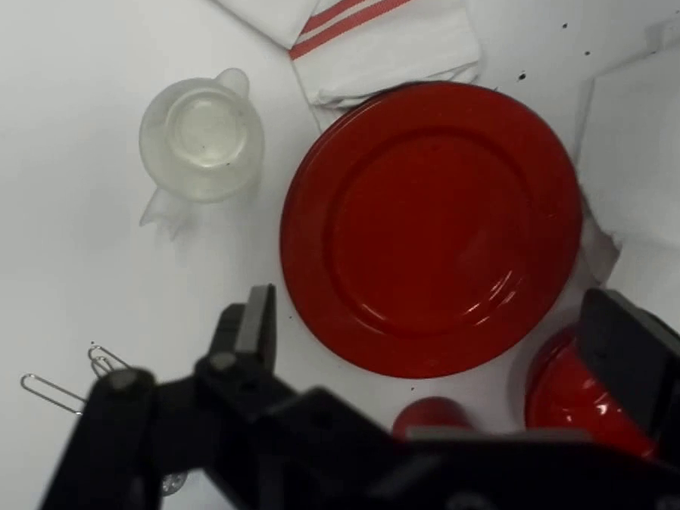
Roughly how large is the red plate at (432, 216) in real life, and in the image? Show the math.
True size ≈ 25.6 cm
Opposite edges: (281, 230), (579, 230)
Size in pixels = 579 − 281 = 298 px
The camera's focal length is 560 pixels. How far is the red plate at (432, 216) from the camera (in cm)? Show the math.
Distance from the camera = focal length × true size / size in pixels = 560 × 25.6 / 298 = 48.1 cm
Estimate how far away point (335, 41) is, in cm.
43.0
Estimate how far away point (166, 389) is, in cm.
11.4
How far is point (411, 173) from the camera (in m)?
0.46
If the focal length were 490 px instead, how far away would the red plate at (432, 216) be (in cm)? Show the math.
Distance from the camera = focal length × true size / size in pixels = 490 × 25.6 / 298 = 42.1 cm
